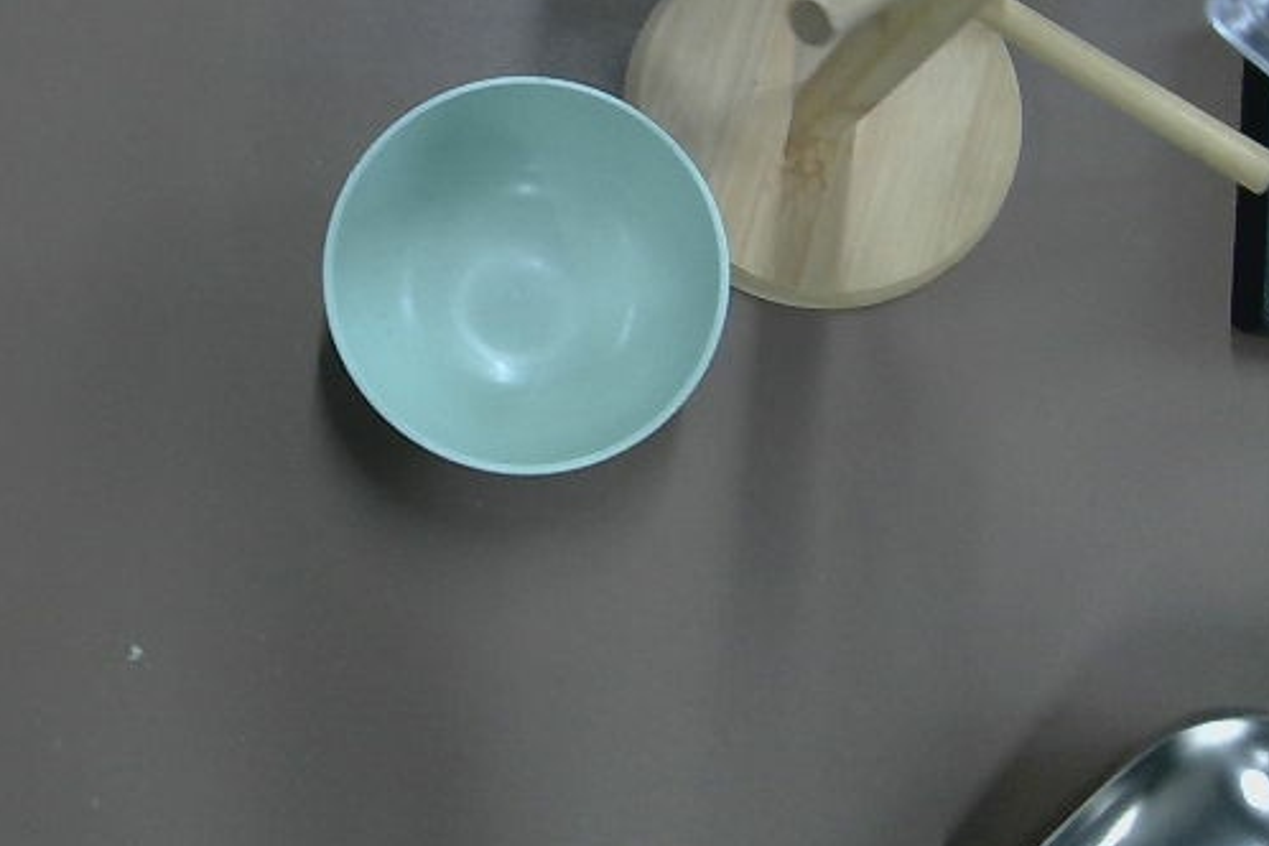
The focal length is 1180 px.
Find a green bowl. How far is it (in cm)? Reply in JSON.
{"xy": [528, 256], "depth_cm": 43.8}
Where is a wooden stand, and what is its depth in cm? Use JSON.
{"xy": [857, 154], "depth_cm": 44.4}
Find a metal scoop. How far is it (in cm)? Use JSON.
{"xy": [1196, 809], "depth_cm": 39.3}
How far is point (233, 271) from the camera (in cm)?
44.9
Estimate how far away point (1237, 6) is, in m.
0.227
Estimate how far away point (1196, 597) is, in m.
0.424
